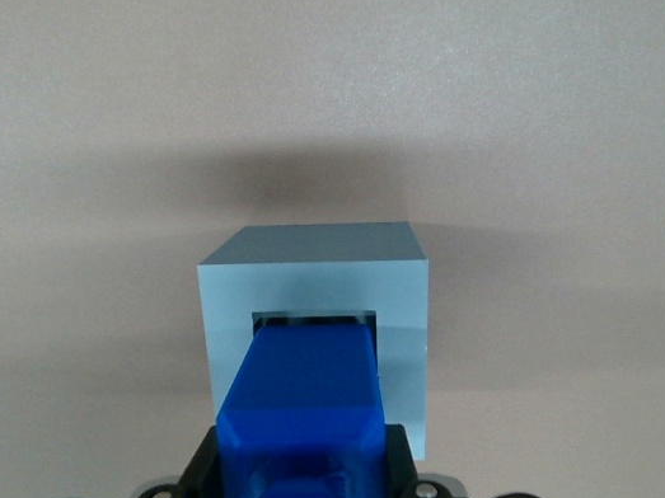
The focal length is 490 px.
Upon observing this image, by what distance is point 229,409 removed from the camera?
5.27 inches

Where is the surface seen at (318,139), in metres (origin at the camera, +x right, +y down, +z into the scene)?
(-0.007, -0.057, 0.258)

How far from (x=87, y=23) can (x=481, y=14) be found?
0.642 ft

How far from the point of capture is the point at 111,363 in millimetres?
293

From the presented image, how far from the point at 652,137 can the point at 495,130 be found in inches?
3.18

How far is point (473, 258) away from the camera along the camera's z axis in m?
0.267

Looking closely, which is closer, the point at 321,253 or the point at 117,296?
the point at 321,253

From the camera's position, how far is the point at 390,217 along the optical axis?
26.5 centimetres

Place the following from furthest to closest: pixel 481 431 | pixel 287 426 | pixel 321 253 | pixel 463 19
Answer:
1. pixel 481 431
2. pixel 463 19
3. pixel 321 253
4. pixel 287 426

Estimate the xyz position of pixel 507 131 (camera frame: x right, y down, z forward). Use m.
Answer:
(0.090, -0.060, 0.252)

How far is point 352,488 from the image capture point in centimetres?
12.7

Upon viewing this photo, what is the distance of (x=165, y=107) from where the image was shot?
0.258 meters

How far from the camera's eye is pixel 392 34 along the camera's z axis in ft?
0.802

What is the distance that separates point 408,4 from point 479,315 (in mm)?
167

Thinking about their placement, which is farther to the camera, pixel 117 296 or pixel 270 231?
pixel 117 296

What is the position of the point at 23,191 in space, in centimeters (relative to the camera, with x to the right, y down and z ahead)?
(-17.0, -3.2, 27.2)

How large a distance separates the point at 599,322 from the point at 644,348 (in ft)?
0.105

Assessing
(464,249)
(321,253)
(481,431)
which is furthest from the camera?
(481,431)

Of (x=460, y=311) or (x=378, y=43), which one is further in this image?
(x=460, y=311)

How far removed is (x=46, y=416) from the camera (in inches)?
11.98

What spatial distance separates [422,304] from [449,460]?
155 mm

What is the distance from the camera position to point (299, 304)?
0.194 metres

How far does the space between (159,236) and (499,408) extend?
22.1cm
